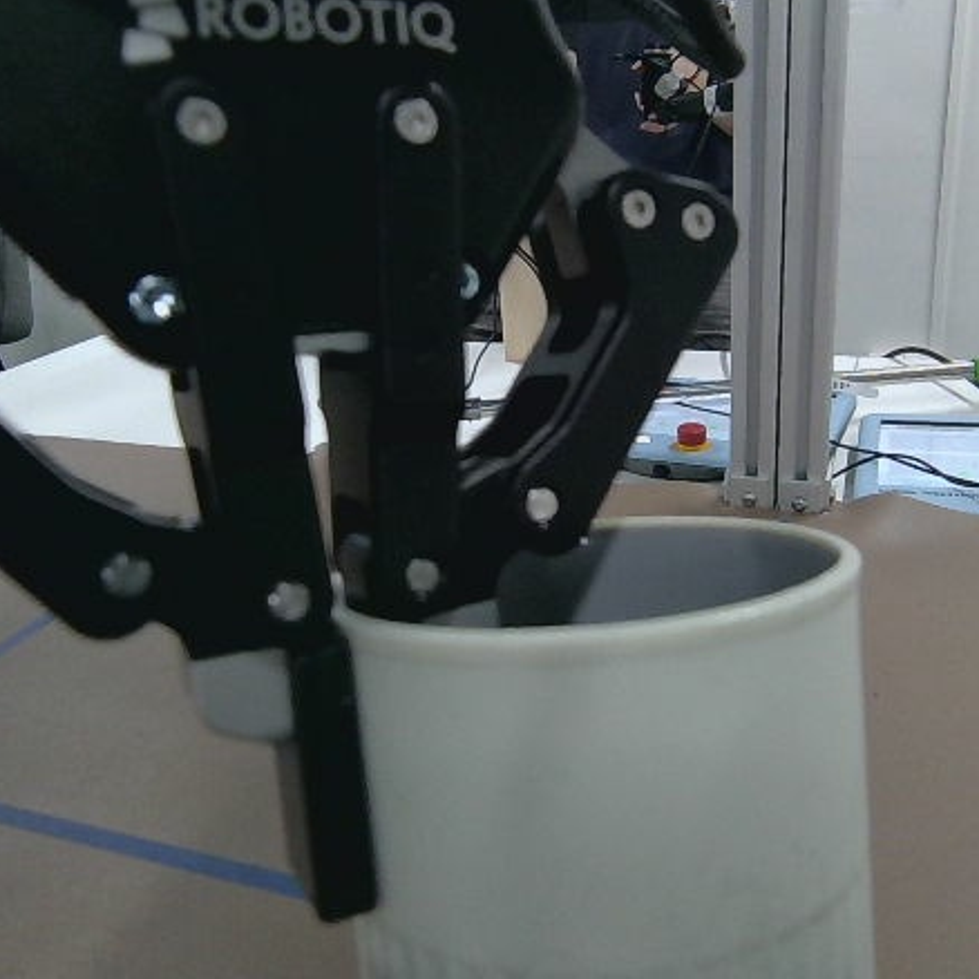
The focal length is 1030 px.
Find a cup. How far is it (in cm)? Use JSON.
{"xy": [615, 767], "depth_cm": 13.1}
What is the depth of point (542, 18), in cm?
14.8
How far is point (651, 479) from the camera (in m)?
1.008
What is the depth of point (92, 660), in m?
0.569
